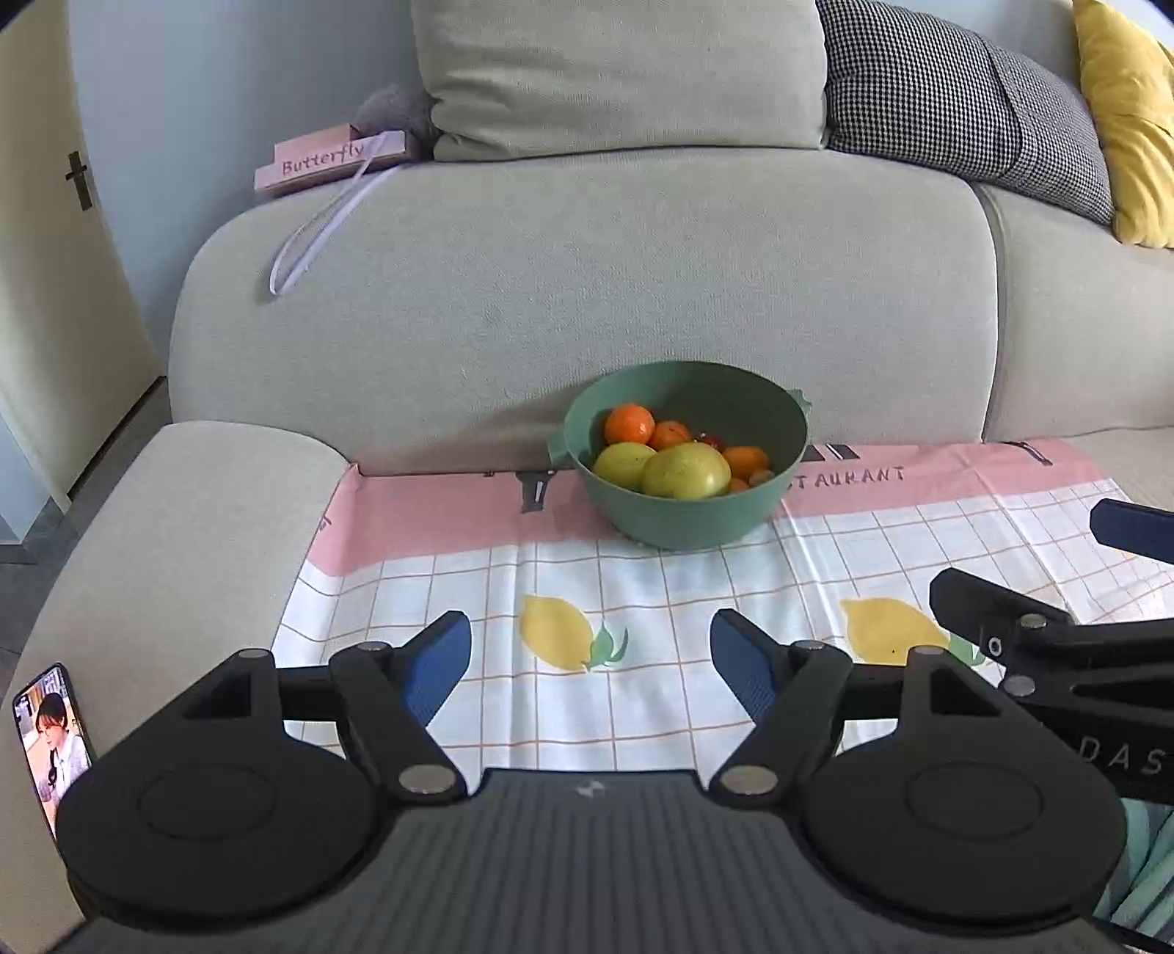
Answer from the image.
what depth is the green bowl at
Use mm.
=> The camera is 494 mm from the green bowl.
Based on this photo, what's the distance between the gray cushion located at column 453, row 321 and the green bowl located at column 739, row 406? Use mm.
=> roughly 280 mm
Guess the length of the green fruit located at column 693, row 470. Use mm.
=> close to 62 mm
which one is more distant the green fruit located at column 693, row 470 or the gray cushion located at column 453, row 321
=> The gray cushion is farther.
